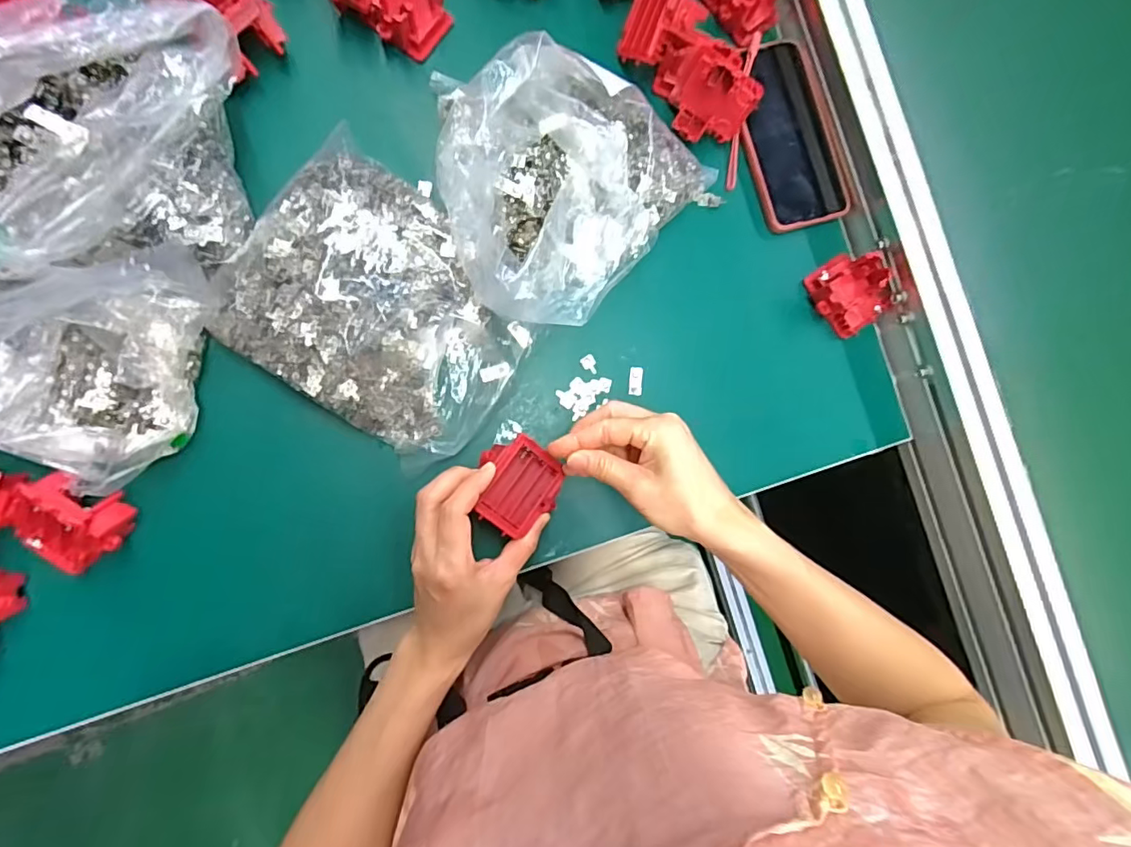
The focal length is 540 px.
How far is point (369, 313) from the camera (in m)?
0.38
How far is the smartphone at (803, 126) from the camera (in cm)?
47.9
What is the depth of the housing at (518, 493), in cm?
40.4
